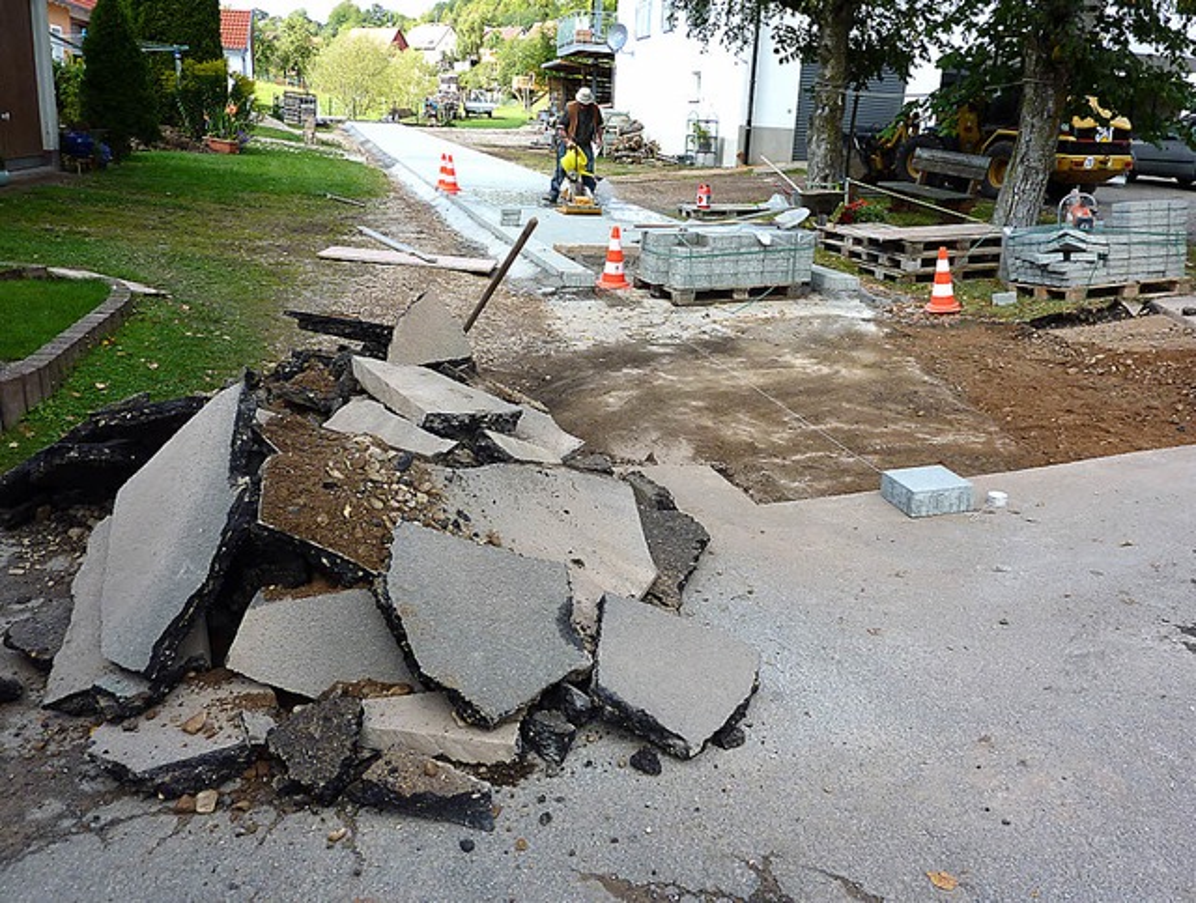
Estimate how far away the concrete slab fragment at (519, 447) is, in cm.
480.9
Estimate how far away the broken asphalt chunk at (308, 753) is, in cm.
301.8
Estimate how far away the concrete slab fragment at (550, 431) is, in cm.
541.0
